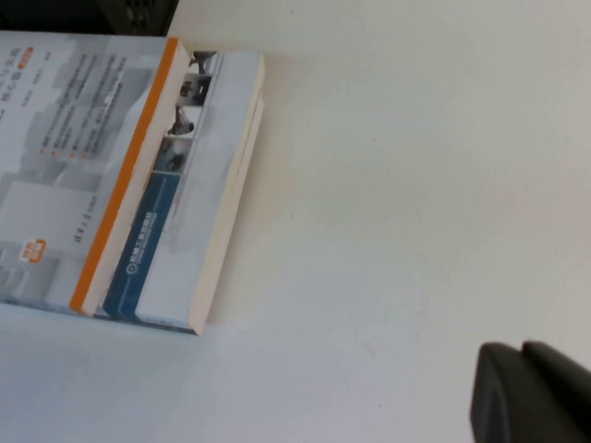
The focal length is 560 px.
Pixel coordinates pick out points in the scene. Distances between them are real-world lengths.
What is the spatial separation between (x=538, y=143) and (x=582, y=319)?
120 millimetres

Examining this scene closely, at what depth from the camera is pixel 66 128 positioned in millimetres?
373

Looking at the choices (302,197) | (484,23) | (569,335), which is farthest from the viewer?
(484,23)

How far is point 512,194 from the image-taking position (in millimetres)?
361

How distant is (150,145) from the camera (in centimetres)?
35.9

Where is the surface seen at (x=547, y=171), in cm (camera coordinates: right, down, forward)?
(16.3, -4.0, 36.3)

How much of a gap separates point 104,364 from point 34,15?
25.2cm

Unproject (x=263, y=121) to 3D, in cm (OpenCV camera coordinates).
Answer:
(-2.3, -8.4, 42.0)

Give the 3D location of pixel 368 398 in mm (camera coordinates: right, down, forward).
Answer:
(43, 95, 323)

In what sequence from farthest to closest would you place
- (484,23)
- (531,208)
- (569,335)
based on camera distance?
(484,23) > (531,208) > (569,335)

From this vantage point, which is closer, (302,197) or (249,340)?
(249,340)

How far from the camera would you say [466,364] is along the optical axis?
322mm

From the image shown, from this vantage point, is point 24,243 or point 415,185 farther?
point 415,185

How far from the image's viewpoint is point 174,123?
373 mm

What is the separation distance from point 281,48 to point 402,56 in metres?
0.096

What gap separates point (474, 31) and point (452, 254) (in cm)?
18.1

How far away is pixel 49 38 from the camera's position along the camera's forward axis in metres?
0.407

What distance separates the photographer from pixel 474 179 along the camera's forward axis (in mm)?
370

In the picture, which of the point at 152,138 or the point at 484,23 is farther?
the point at 484,23

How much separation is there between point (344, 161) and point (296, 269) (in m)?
0.087

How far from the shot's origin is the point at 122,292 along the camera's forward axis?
0.329 m

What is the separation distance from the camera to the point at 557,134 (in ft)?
1.225

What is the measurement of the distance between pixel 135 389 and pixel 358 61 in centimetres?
28.3
